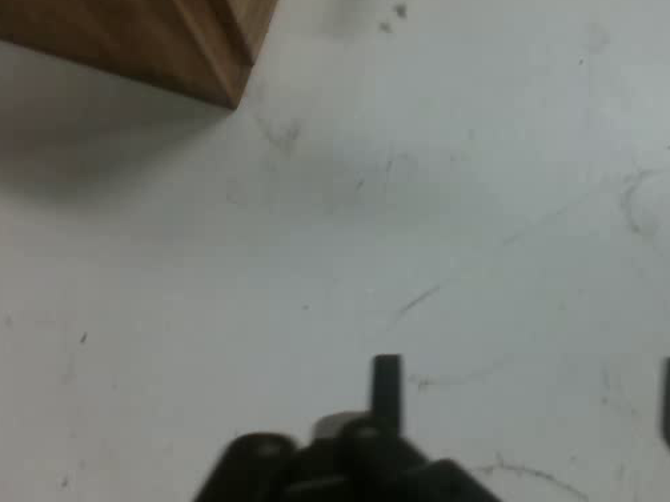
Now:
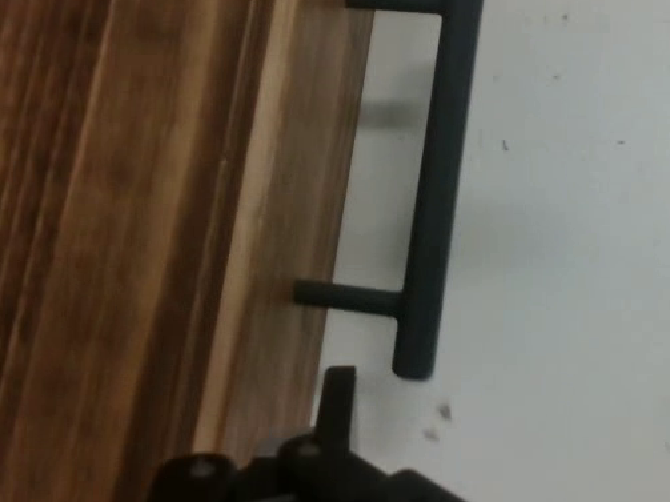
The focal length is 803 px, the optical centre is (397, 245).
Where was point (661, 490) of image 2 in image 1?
[555, 98]
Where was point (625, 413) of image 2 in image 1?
[538, 37]
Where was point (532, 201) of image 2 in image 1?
out of view
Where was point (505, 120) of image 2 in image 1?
out of view
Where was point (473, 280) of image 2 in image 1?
out of view
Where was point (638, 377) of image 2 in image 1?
[555, 12]
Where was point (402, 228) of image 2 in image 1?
out of view
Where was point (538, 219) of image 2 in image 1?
out of view
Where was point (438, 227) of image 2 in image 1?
out of view
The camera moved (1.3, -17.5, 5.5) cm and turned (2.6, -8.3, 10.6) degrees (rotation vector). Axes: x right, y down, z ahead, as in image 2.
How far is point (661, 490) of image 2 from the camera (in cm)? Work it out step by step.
Match in image 1: (555, 98)
Lens distortion: small
Corrected for the turn = (555, 98) rotated by (-2.6, 8.3, -10.6) degrees = (650, 92)
Disparity in y = 92 − 490 = -398 px
Pixels from centre = 92 − 245 = -153 px
Depth = (focal length × move down − pixels from centre × move ahead) / disparity = (803 × (-17.5) − (-153) × 5.5) / (-398) = (-14052.5 − (-841.5)) / (-398) = -13211 / (-398) = 33.2 cm
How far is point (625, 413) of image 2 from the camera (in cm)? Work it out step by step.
Match in image 1: (538, 37)
Lens distortion: small
Corrected for the turn = (538, 37) rotated by (-2.6, 8.3, -10.6) degrees = (620, 35)
Disparity in y = 35 − 413 = -378 px
Pixels from centre = 35 − 245 = -210 px
Depth = (focal length × move down − pixels from centre × move ahead) / disparity = (803 × (-17.5) − (-210) × 5.5) / (-378) = (-14052.5 − (-1155)) / (-378) = -12897.5 / (-378) = 34.1 cm
